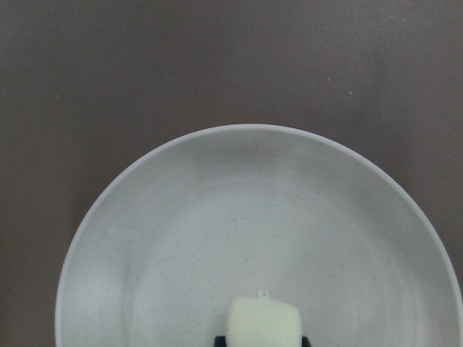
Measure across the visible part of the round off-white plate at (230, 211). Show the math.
Physical size ≈ 17.4 cm
Edge pixels: (75, 235), (437, 235)
Size in pixels = 437 − 75 = 362 px
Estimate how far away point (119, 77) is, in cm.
20.6
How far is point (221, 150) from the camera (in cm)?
17.9
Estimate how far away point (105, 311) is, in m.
0.18
